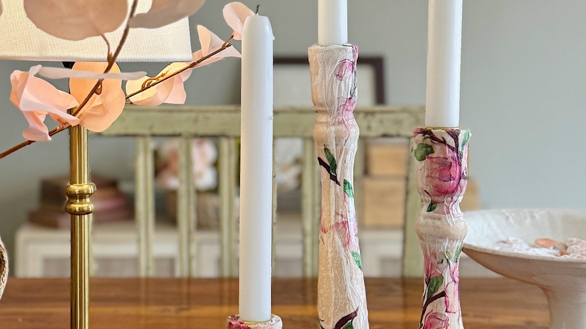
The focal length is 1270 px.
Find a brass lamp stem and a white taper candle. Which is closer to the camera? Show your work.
Brass lamp stem: pixel (80, 250), depth ≈ 88.1 cm
White taper candle: pixel (256, 170), depth ≈ 77.3 cm
Compare the depths: 77.3 < 88.1
Closer to the camera: white taper candle
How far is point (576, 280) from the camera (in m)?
0.901
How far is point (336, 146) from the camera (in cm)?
86.5
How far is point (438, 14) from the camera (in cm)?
77.6
